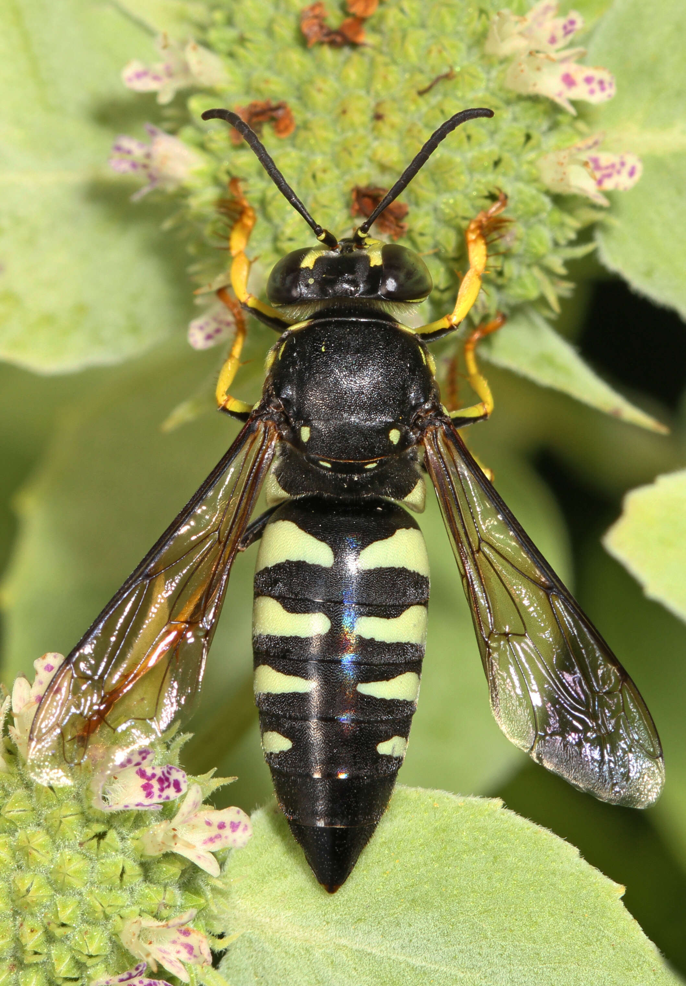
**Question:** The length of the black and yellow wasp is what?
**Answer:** 1.8 centimetres

